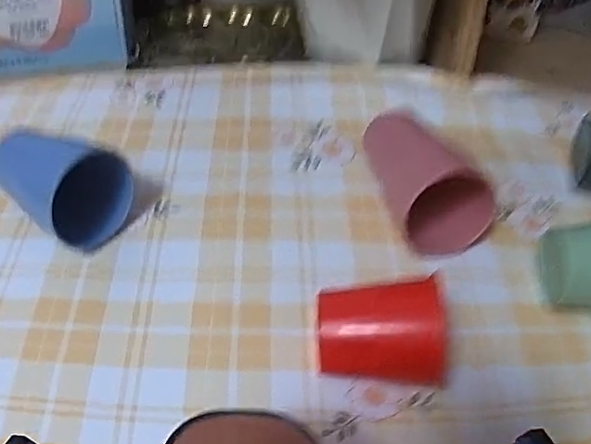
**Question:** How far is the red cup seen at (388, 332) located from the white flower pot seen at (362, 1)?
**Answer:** Straight line: 34 centimetres.

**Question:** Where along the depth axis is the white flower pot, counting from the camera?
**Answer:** It's 48 centimetres away.

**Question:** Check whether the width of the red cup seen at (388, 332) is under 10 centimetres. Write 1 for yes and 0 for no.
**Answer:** 1

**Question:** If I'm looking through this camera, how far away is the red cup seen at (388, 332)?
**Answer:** Approximately 28 centimetres.

